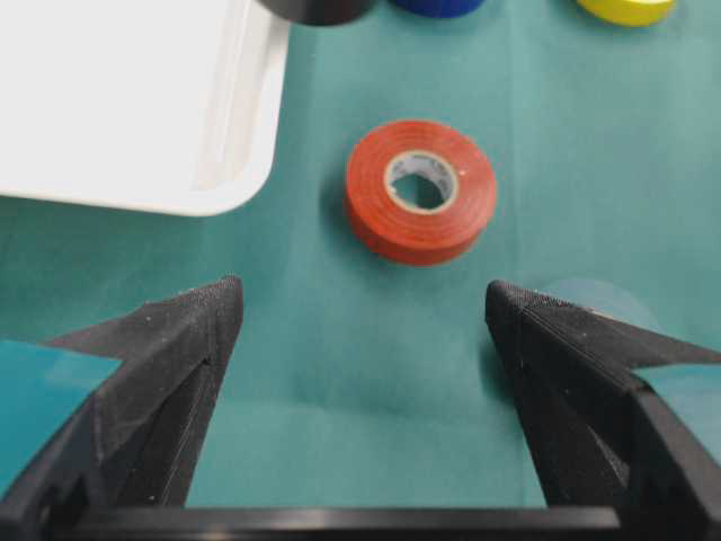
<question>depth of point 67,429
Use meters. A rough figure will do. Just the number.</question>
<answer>0.09</answer>
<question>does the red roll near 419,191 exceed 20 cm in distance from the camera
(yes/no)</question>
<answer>Yes</answer>
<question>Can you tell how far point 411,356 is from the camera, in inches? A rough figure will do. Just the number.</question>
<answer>13</answer>
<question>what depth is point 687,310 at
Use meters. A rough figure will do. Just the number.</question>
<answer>0.35</answer>
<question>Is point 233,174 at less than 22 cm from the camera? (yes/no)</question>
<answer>No</answer>
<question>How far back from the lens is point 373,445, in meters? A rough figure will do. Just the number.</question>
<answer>0.30</answer>
